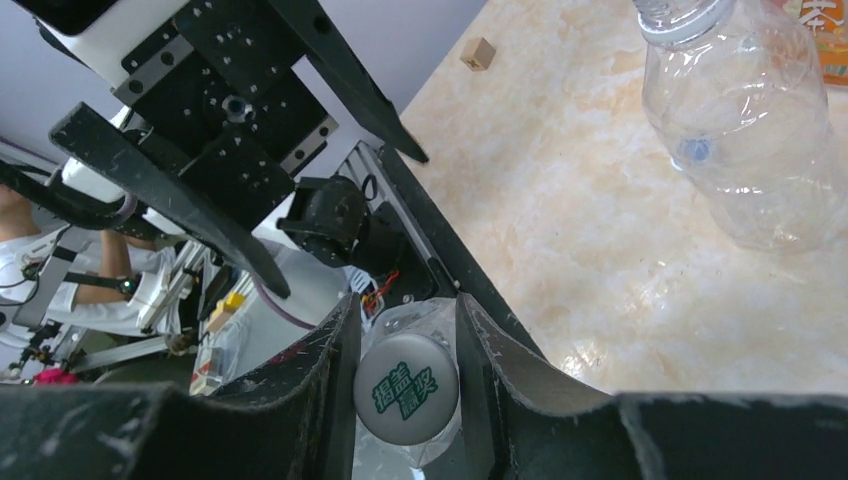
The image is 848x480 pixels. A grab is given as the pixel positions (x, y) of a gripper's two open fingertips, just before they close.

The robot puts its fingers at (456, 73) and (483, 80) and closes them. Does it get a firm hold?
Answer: No

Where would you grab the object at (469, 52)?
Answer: [[472, 81], [493, 36]]

